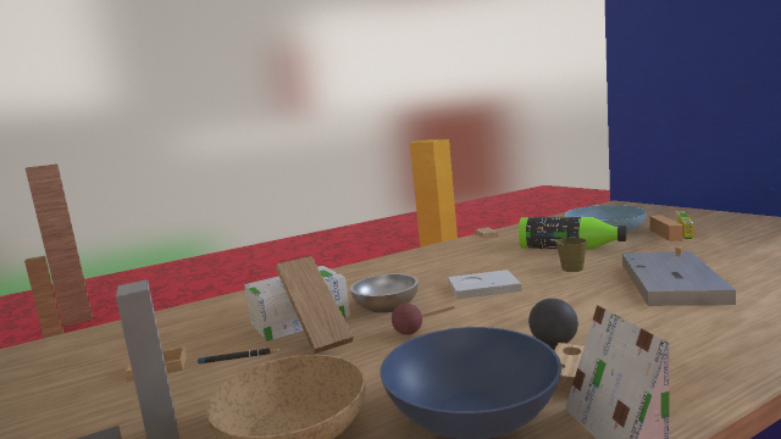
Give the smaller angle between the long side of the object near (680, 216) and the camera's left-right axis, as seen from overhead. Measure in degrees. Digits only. 68
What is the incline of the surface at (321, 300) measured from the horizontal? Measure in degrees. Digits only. 35
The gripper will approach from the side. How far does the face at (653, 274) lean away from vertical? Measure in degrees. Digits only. 90
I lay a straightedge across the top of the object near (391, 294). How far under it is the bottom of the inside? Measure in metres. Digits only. 0.033
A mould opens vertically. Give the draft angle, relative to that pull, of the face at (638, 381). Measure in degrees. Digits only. 21
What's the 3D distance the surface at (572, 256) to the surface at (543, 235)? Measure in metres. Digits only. 0.143
